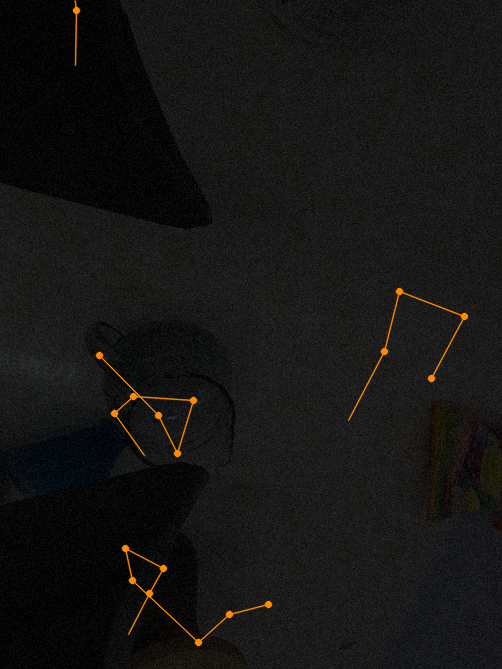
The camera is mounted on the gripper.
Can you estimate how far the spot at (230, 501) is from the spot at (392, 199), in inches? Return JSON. {"answer_in": 13.5}
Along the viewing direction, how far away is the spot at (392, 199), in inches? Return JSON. {"answer_in": 15.1}
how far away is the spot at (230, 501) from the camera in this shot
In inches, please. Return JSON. {"answer_in": 16.9}
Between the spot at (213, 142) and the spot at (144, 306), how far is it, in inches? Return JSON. {"answer_in": 5.7}
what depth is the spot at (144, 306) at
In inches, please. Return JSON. {"answer_in": 13.6}
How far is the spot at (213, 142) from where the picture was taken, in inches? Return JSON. {"answer_in": 12.8}
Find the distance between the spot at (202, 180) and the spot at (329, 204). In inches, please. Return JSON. {"answer_in": 4.6}
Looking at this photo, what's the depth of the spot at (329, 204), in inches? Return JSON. {"answer_in": 14.5}
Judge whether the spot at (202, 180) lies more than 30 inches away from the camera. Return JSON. {"answer": false}
